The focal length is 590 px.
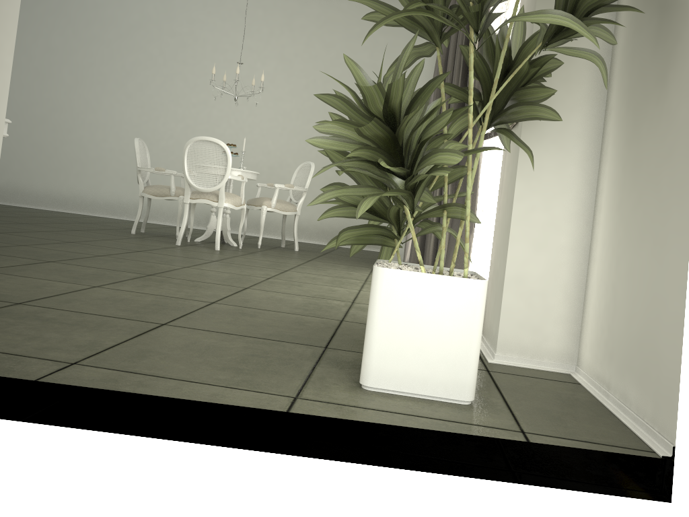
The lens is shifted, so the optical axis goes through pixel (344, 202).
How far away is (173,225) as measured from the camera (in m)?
8.99

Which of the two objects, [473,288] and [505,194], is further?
[505,194]

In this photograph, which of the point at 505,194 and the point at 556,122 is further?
the point at 505,194

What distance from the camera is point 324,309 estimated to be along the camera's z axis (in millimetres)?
2989

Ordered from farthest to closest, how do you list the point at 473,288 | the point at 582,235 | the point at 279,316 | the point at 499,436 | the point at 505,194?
the point at 279,316
the point at 505,194
the point at 582,235
the point at 473,288
the point at 499,436

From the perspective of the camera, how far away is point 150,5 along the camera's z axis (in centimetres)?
916

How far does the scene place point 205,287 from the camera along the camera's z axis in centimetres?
327

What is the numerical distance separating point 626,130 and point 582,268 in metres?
0.55

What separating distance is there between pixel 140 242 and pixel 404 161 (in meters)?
4.48

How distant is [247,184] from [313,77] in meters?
1.89

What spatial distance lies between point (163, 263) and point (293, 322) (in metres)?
1.87

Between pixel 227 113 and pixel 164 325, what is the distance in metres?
7.11

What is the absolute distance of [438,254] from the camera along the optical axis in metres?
1.87

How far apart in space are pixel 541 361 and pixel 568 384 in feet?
0.64

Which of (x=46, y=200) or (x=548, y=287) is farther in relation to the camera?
(x=46, y=200)

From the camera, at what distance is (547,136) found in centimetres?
228

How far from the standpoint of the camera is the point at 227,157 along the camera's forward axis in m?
5.63

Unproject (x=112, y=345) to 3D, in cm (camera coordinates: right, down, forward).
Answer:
(-73, 44, 185)

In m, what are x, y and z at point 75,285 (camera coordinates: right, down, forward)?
(-1.29, 0.40, 2.84)

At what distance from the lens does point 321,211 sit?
8.80 meters

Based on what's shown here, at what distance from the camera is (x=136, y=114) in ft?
29.9

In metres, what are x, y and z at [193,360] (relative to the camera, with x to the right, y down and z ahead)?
(-0.45, 0.48, 1.79)

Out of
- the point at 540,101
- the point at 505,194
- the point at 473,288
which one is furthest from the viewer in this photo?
the point at 505,194
